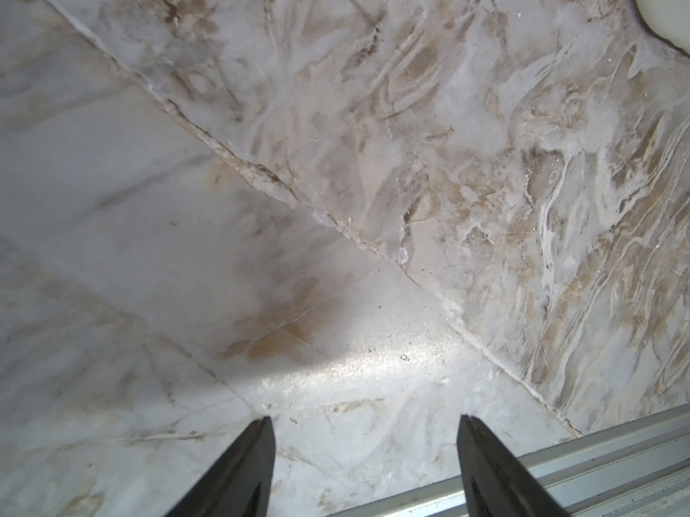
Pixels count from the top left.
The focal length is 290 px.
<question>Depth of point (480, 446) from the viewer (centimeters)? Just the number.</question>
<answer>7.3</answer>
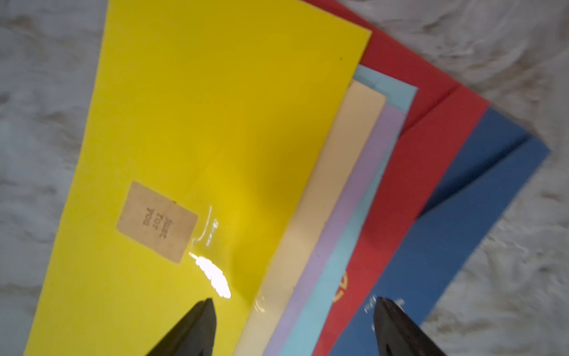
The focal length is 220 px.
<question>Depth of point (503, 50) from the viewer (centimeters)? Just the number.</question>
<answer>10.0</answer>
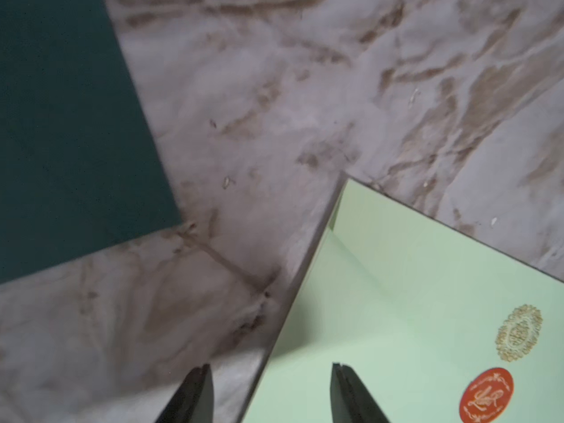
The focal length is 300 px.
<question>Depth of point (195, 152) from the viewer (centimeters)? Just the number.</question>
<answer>8.6</answer>
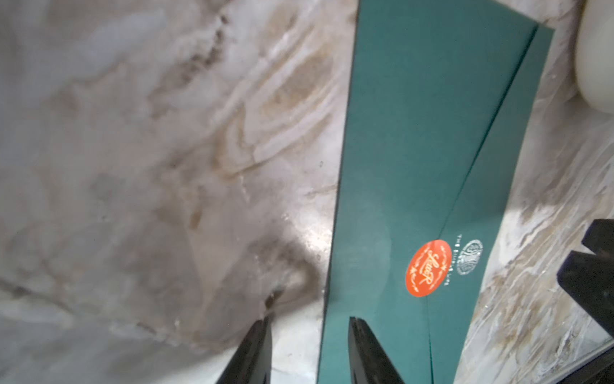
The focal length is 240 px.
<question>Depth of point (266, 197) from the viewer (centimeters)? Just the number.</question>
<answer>8.7</answer>
